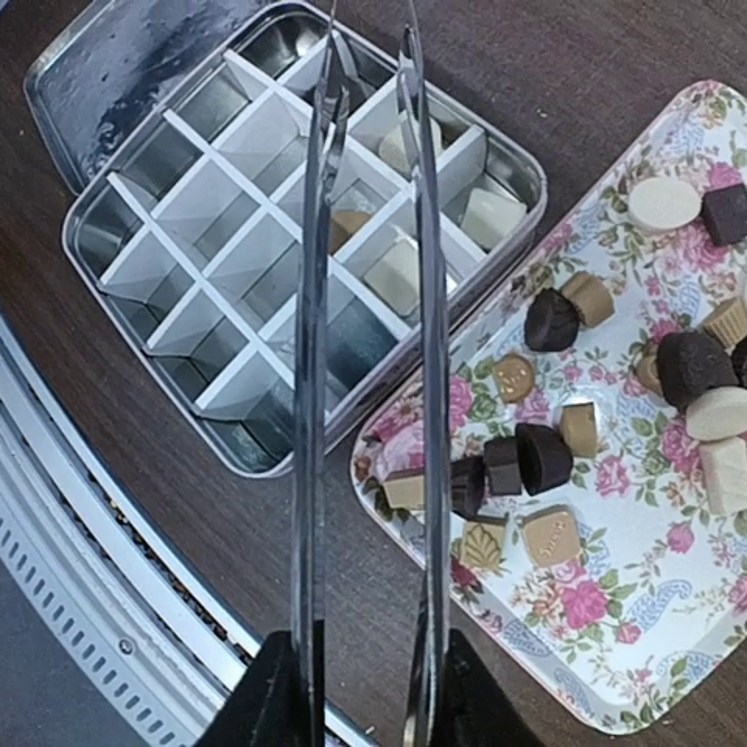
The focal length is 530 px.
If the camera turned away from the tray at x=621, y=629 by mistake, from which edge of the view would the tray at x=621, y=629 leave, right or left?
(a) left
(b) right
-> b
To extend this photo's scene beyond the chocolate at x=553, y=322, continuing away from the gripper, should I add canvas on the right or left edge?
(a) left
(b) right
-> b
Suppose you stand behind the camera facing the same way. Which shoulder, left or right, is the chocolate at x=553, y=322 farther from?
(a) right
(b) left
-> b
